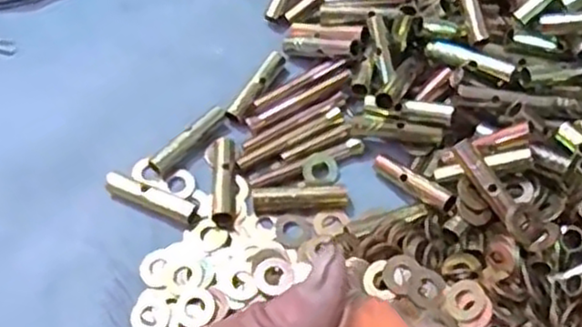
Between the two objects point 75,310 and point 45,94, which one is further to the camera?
point 45,94

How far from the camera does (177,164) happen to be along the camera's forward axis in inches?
13.31

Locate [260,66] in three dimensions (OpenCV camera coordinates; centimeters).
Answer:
(-1.5, -4.9, 36.3)

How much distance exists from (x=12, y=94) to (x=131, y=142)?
70 mm

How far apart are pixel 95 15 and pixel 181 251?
14.5 centimetres

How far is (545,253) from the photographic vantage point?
0.295 metres

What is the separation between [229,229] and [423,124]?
102mm

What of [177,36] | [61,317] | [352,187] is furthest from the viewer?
[177,36]

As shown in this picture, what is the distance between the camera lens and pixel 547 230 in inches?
11.75

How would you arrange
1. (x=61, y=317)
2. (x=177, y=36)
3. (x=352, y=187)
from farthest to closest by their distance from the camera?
(x=177, y=36) > (x=352, y=187) > (x=61, y=317)

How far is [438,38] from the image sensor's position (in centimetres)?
34.1

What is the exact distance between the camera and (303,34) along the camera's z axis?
1.212ft

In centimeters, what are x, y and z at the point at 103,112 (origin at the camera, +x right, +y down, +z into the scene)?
(-9.0, -2.5, 35.0)

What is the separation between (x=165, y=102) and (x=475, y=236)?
160mm

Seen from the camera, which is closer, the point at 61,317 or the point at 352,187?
the point at 61,317

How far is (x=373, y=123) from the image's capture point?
338 mm

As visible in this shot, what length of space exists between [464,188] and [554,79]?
0.227 ft

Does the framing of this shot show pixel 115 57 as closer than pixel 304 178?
No

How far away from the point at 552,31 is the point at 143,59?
198 millimetres

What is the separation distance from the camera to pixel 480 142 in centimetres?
31.8

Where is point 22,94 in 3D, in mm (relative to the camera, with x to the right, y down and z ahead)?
(-133, -34, 362)

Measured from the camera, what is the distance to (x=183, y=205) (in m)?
0.330

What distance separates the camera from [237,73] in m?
0.363
